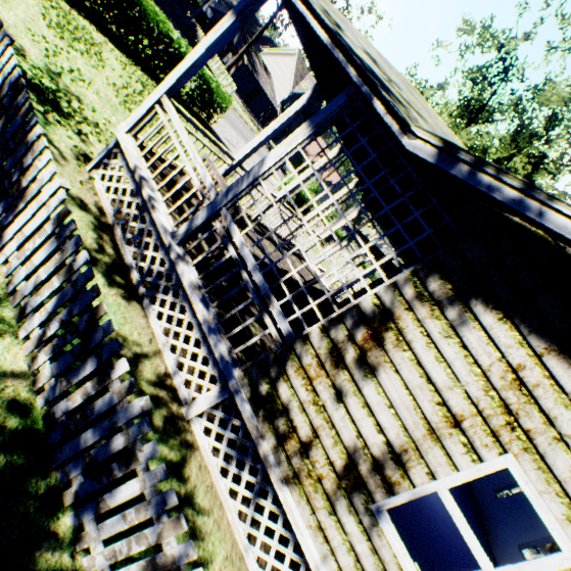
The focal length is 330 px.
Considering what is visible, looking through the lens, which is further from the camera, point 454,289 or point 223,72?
point 223,72

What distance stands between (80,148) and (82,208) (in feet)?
6.00

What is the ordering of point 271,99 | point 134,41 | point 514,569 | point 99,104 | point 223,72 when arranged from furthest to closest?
point 271,99 > point 223,72 > point 134,41 > point 99,104 > point 514,569

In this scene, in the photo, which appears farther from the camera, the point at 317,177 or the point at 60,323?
the point at 317,177

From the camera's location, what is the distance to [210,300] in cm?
532

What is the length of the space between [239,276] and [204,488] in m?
3.99

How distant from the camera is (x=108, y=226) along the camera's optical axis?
585 centimetres

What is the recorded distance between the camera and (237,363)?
183 inches

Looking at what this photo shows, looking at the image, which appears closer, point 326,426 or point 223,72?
point 326,426

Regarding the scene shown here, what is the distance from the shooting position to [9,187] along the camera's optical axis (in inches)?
148

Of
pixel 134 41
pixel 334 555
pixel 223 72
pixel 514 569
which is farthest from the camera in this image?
pixel 223 72

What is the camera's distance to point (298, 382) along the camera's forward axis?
4181 mm

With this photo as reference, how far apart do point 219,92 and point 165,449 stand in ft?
57.7

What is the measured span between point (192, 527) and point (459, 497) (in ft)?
48.3

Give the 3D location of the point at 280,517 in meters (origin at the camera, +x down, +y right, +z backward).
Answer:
(3.05, -0.07, -4.14)

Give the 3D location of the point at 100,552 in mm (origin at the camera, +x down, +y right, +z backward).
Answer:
(2272, -1576, -2632)

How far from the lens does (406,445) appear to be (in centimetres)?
363

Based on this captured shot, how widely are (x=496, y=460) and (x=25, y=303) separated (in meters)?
5.20

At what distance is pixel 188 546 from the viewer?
7.64 ft

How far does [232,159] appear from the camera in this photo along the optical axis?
7967 millimetres

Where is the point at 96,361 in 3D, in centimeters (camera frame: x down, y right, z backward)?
(70, -173, -290)

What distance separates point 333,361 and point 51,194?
12.0 ft

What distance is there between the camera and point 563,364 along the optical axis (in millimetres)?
3218
